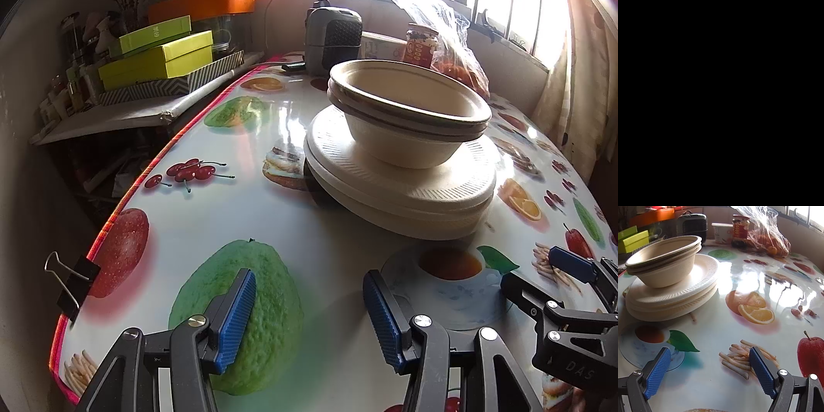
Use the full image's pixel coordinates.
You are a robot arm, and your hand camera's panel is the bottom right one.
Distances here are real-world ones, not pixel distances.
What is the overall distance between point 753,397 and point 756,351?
46mm

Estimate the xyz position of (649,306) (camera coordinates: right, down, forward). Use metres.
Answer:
(-0.090, -0.005, 0.129)

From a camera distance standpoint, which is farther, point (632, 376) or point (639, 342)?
point (639, 342)

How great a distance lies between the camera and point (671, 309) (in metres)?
0.133

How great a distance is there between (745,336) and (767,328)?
35 mm

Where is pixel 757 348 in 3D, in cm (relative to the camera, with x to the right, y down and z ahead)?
(3.7, 3.8, 10.8)

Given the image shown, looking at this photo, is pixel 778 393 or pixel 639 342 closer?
pixel 778 393

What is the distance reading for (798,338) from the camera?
136mm

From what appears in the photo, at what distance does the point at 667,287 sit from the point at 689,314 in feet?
0.196

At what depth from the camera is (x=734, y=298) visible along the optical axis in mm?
183

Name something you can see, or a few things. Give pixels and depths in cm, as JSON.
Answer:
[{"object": "jar", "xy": [740, 230], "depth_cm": 35.8}, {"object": "fruit-print table", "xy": [776, 279], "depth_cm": 24.7}]

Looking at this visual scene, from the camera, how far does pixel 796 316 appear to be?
16.6cm

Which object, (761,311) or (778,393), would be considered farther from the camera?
(761,311)

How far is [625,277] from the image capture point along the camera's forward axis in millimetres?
240

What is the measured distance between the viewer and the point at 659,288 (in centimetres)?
16.8

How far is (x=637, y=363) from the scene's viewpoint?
9.7 centimetres

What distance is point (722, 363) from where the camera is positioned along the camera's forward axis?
0.363ft

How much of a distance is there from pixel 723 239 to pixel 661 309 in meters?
0.428
